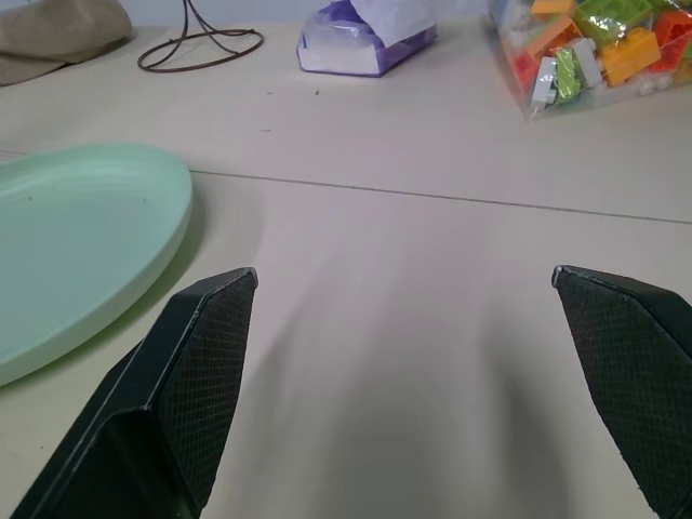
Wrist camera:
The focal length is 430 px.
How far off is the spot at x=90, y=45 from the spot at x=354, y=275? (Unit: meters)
0.595m
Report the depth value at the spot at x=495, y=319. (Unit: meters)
0.174m
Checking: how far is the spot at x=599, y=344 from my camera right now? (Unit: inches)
3.4in
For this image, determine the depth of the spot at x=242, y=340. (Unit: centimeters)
9.4cm
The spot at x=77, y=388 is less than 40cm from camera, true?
Yep
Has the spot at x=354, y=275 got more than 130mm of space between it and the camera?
Yep
